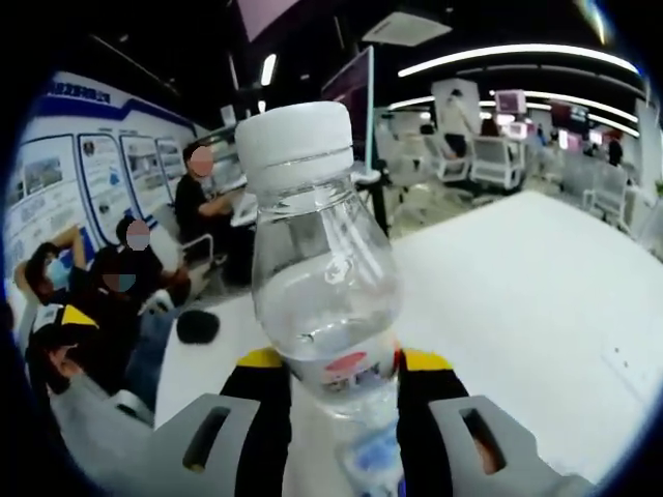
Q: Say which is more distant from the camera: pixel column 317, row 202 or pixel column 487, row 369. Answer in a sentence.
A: The farther one is pixel column 487, row 369.
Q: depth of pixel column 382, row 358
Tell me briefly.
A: Somewhere near 8.3 centimetres.
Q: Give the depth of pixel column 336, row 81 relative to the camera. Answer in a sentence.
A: That's 41.7 centimetres.
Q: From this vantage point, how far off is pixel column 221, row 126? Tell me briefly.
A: About 340.5 centimetres.
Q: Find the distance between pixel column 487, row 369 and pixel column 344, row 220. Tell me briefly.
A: roughly 24.0 centimetres
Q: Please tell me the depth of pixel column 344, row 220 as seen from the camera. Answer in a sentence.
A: It's 6.1 centimetres away.
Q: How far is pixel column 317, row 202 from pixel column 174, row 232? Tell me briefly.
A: About 183.2 centimetres, straight-line.
